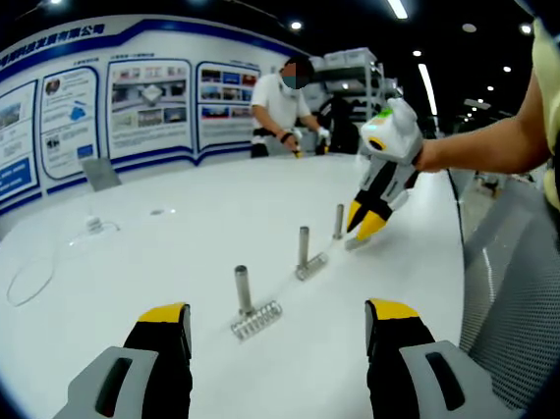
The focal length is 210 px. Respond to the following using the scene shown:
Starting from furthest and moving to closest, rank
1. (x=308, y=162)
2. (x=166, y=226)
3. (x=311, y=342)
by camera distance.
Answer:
(x=308, y=162)
(x=166, y=226)
(x=311, y=342)

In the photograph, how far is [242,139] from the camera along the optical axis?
99.51 inches

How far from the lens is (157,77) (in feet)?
5.02

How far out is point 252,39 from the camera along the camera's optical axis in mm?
2116

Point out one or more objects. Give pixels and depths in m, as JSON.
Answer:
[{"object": "person", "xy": [278, 104], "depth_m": 1.299}]

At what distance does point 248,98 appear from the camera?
239.7 centimetres

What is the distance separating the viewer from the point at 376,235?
342 millimetres

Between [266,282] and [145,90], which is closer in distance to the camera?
[266,282]

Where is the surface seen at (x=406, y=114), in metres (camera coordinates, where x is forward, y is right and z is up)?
(0.204, 0.157, 0.117)

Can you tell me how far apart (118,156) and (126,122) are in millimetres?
345

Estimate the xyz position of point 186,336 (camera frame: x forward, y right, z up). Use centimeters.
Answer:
(8.2, -4.6, -6.4)

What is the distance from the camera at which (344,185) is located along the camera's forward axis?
66.4 centimetres

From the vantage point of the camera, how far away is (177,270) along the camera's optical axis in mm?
253

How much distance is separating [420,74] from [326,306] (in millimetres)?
4992

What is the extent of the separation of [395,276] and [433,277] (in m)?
0.06

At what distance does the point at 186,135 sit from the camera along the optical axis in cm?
199.9

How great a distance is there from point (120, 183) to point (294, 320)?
5.370 ft

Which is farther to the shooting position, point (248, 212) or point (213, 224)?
point (248, 212)
